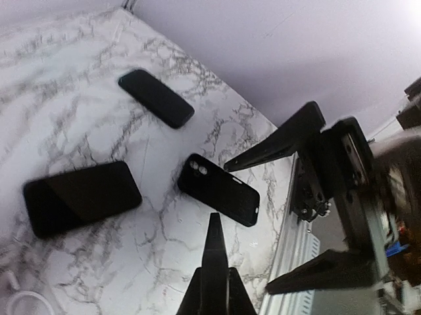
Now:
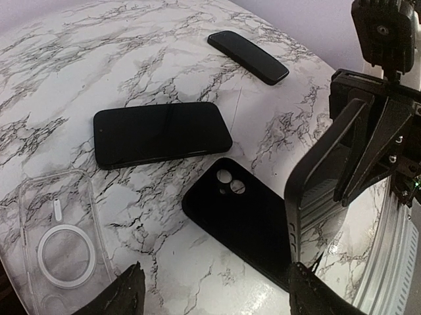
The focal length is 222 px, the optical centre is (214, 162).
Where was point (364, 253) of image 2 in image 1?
[265, 271]
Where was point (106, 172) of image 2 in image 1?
[44, 240]
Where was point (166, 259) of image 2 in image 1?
[106, 304]
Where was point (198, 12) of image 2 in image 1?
[112, 44]
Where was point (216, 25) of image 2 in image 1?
[128, 60]
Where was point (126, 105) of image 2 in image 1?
[48, 171]
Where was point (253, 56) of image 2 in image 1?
[161, 99]
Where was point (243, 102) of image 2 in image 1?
[150, 153]
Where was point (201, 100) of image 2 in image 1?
[113, 157]
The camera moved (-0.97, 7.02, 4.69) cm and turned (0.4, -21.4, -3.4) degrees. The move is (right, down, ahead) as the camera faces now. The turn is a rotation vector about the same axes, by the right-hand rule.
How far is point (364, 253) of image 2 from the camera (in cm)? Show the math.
In image 1: (265, 271)
Lens distortion: too large to triangulate
Estimated depth: about 22.8 cm
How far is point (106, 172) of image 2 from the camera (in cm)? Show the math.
In image 1: (44, 240)
Lens distortion: too large to triangulate
Estimated depth: about 19.6 cm
